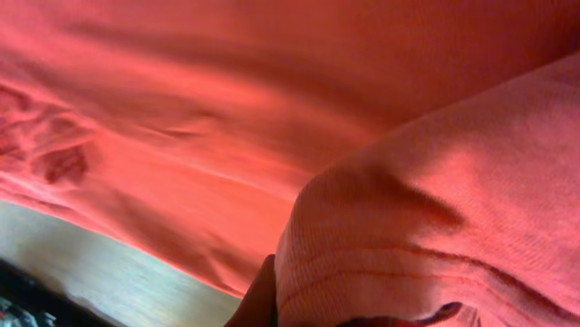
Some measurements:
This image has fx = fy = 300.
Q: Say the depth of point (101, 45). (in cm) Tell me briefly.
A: Its depth is about 16.2 cm.
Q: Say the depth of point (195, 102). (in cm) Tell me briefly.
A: Its depth is about 15.2 cm.
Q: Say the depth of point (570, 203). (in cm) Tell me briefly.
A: Its depth is about 8.7 cm.
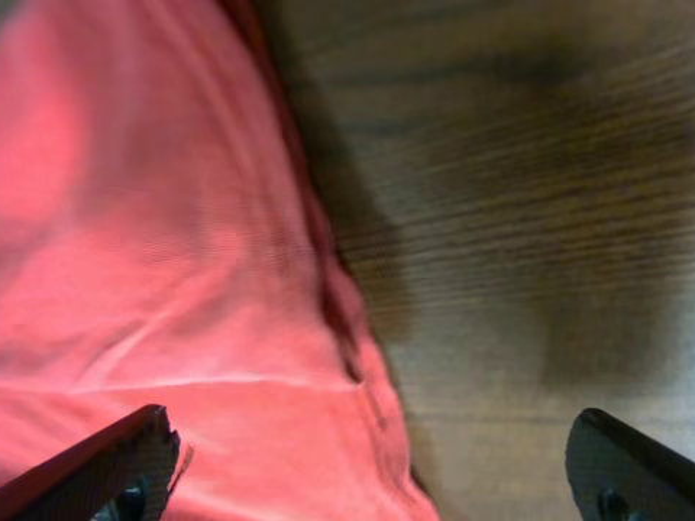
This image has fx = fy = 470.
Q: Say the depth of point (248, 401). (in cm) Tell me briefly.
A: Its depth is about 16.4 cm.
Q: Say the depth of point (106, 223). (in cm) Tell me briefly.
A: Its depth is about 16.0 cm.
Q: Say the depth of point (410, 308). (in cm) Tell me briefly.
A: Its depth is about 11.8 cm.
